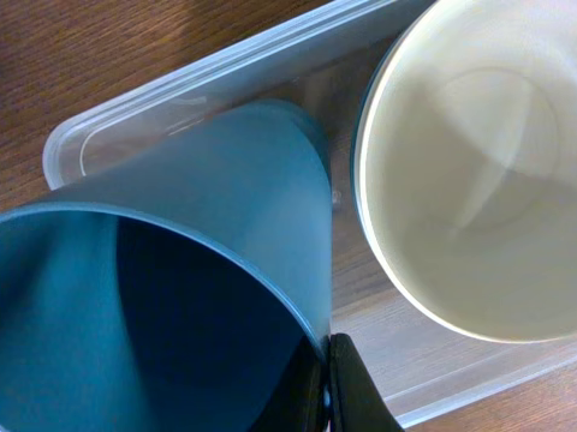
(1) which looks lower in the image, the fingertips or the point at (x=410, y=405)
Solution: the point at (x=410, y=405)
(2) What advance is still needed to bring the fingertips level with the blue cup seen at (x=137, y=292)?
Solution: approx. 4.4 cm
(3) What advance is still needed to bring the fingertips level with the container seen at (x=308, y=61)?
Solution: approx. 17.7 cm
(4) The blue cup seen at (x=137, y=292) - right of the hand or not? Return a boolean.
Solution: false
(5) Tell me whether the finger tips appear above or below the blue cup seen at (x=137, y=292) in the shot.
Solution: below
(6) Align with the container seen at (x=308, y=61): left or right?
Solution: left
